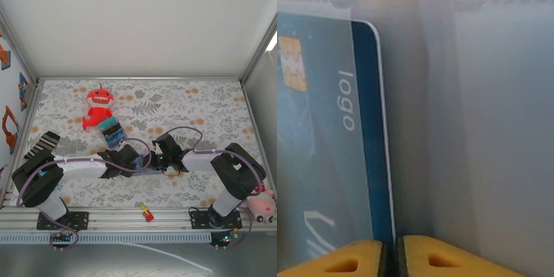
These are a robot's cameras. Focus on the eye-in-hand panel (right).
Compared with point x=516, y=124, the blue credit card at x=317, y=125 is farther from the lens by 0.022m.
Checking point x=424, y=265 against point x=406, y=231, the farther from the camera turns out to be point x=406, y=231.
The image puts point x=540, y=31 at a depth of 0.071m.
